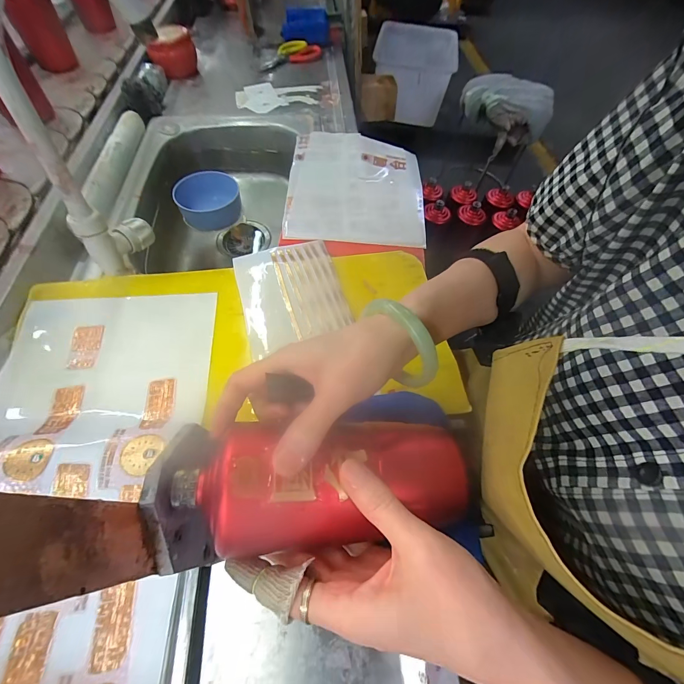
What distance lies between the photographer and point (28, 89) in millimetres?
551

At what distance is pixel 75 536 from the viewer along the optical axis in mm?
144

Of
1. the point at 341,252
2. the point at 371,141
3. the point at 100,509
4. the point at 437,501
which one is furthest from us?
the point at 371,141

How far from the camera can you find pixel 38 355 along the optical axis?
37.6cm

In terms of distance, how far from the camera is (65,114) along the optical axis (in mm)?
599

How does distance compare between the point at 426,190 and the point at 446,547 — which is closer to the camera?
the point at 446,547

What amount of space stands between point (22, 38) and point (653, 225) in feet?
3.60

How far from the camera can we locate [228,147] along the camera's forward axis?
2.321 feet

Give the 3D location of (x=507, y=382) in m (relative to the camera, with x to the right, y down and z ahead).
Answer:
(0.119, 0.029, 0.226)

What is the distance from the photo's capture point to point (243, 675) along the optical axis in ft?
0.81

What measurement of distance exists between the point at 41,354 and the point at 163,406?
0.17 metres

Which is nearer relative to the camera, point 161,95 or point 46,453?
point 46,453

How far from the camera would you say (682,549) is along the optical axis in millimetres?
152

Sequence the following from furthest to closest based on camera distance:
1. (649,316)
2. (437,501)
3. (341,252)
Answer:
(341,252), (437,501), (649,316)

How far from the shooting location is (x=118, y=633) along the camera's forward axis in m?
0.26

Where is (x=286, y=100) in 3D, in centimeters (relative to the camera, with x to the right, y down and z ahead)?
(-12.6, -54.7, 71.5)

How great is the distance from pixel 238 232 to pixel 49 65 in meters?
0.59

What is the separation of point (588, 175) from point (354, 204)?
349mm

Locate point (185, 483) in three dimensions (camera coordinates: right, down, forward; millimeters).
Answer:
(-105, 95, 212)

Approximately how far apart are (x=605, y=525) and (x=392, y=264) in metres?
0.35

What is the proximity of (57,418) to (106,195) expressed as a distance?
37.4 centimetres

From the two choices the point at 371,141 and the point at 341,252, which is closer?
the point at 341,252

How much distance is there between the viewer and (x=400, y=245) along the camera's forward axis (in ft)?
1.54
